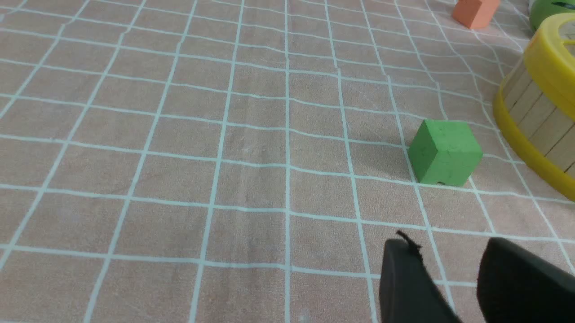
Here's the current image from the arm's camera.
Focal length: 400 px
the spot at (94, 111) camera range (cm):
31
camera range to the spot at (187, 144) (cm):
30
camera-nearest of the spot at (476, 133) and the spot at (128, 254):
spot at (128, 254)
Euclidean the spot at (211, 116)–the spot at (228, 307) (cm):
16
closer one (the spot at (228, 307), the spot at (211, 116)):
spot at (228, 307)
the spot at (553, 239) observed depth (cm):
29
